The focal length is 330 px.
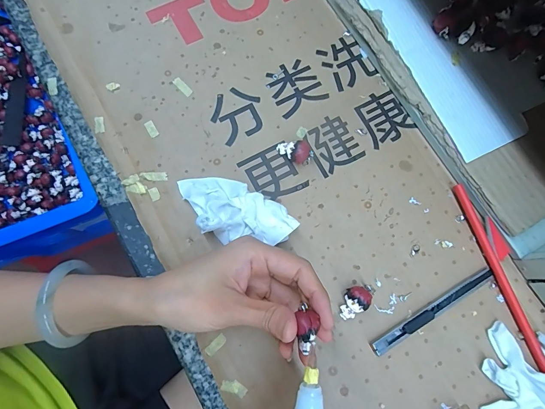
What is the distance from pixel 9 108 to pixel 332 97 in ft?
1.815

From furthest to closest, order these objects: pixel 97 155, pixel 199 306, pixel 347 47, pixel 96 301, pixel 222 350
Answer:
pixel 347 47 > pixel 97 155 > pixel 222 350 > pixel 96 301 > pixel 199 306

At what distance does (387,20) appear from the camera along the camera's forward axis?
0.310 meters

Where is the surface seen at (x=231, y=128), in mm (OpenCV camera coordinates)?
(-38, -70, 303)

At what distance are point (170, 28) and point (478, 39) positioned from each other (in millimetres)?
294

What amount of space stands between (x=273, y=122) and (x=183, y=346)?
0.209 meters

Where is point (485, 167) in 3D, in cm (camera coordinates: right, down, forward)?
(18.8, -3.3, 29.1)

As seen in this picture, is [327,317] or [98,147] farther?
[98,147]

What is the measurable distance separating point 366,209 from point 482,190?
3.98 inches

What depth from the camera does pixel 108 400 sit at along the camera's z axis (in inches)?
13.40

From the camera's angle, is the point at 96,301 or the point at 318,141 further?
the point at 318,141

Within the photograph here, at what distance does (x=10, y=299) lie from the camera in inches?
10.04

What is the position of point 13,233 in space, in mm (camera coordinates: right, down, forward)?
(-296, 33, 377)

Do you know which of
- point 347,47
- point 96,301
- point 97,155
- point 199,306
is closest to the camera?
point 199,306

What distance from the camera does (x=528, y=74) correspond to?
12.22 inches

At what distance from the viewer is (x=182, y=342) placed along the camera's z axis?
0.267 meters

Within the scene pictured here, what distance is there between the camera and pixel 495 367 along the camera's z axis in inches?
10.28

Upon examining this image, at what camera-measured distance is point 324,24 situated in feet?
1.092

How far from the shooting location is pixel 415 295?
280 mm

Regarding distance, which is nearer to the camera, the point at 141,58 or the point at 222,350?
the point at 222,350

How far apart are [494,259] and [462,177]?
0.254ft

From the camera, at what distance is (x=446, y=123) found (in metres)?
0.297

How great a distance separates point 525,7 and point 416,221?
0.237 meters
